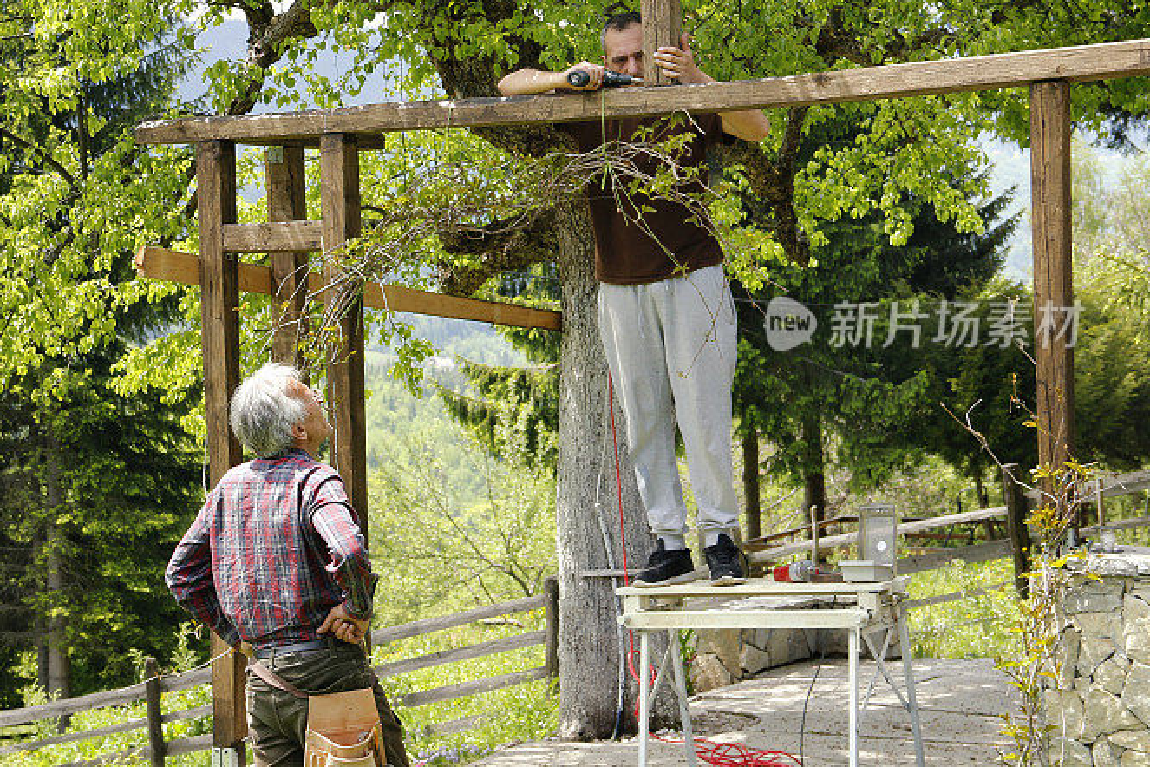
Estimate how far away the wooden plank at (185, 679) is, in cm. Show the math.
Endpoints: (160, 685), (211, 674)
Actual span ≈ 39.2 cm
Apparent span = √((211 - 160)² + (685 - 674)²) = 52 px
Focal length ≈ 2600 px
Depth = focal length · actual span / apparent span = 2600 · 39.2 / 52 = 1960.0 cm
